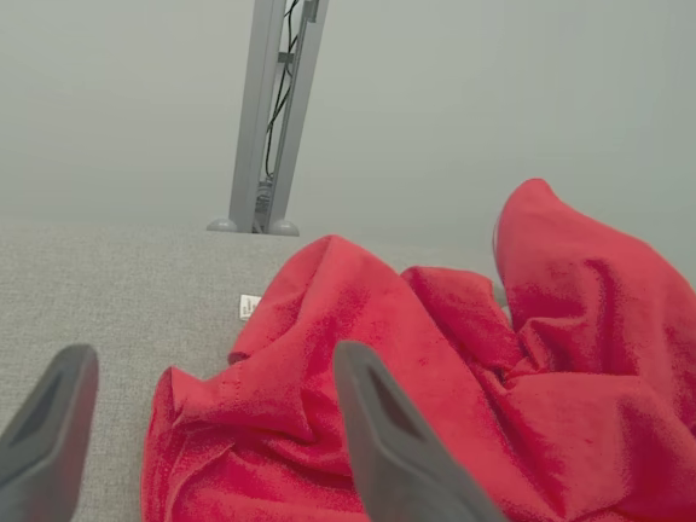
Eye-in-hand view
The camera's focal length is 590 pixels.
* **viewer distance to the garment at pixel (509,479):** 8.8 in
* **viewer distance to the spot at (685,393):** 10.1 in
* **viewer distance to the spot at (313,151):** 27.7 in
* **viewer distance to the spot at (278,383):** 8.3 in
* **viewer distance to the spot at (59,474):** 2.8 in
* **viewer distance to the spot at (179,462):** 8.0 in
